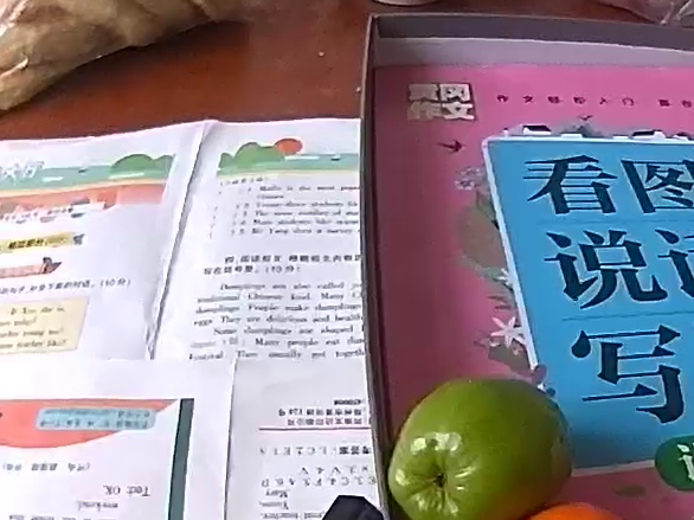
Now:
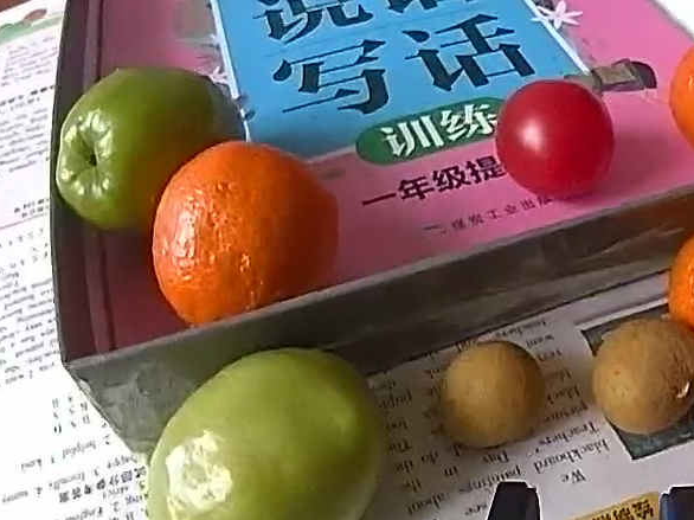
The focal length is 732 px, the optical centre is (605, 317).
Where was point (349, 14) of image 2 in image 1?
[644, 286]
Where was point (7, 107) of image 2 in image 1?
[261, 265]
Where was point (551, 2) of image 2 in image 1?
out of view
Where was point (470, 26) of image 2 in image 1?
out of view
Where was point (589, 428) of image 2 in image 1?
out of view
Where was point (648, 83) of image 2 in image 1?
out of view
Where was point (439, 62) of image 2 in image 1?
out of view
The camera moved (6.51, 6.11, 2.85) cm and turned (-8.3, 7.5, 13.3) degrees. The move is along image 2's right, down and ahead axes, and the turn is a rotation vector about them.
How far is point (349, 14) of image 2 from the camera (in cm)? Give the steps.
Match in image 1: (644, 286)
Lens distortion: too large to triangulate
Depth ≈ 23.9 cm
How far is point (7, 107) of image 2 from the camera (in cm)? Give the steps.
Match in image 1: (261, 265)
Lens distortion: too large to triangulate
Depth ≈ 20.4 cm
